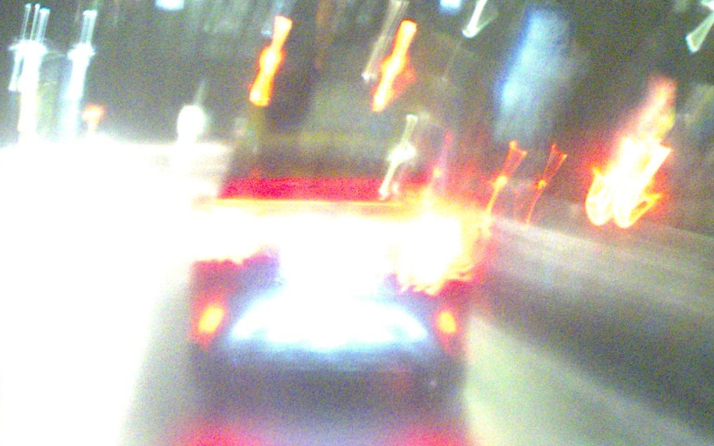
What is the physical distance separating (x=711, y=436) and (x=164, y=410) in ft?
10.1

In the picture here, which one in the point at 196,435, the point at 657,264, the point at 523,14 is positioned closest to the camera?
the point at 196,435

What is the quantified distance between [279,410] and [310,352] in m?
0.38

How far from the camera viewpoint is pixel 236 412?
1353 cm

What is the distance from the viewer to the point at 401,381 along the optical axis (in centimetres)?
1359

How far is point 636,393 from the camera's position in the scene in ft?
47.7

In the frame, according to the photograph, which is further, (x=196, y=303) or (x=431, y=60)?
(x=431, y=60)

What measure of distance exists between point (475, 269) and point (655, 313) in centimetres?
832

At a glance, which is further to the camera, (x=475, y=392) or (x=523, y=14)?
(x=523, y=14)

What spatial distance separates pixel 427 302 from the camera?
1357 cm

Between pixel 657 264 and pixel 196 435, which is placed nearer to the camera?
pixel 196 435

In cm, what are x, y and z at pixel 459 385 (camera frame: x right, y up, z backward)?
(58, -91, -1360)

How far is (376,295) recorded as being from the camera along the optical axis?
1357 cm

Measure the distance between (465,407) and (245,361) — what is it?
127 centimetres

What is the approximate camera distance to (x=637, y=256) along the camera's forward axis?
777 inches

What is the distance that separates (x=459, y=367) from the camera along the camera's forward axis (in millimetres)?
13623

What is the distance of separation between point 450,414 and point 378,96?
72.5ft

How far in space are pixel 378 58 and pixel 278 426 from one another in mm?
22213

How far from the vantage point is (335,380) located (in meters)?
13.6

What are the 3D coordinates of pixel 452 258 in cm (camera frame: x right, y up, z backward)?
(55, -20, -1364)

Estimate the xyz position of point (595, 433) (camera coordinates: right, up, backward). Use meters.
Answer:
(1.31, -1.15, -13.12)

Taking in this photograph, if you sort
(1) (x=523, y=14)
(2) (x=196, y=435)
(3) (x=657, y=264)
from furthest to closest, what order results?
1. (1) (x=523, y=14)
2. (3) (x=657, y=264)
3. (2) (x=196, y=435)

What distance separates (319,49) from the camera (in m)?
35.5
